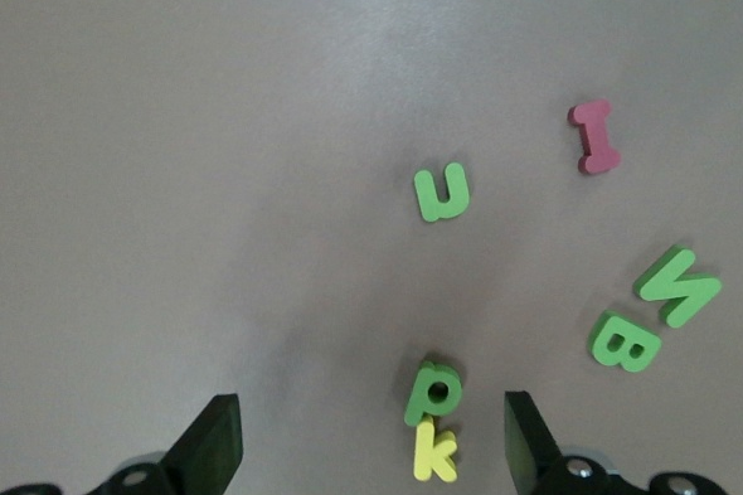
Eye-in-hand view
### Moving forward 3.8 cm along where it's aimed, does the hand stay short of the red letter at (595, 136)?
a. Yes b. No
a

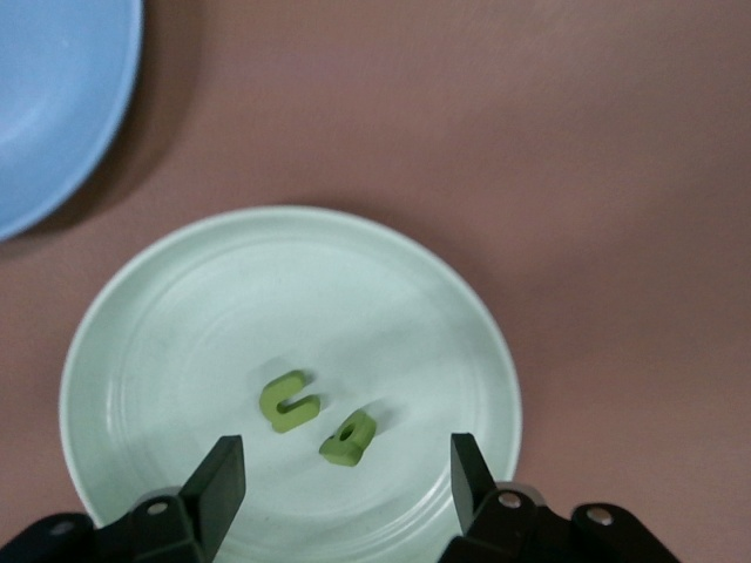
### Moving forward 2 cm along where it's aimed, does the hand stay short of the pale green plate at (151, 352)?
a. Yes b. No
a

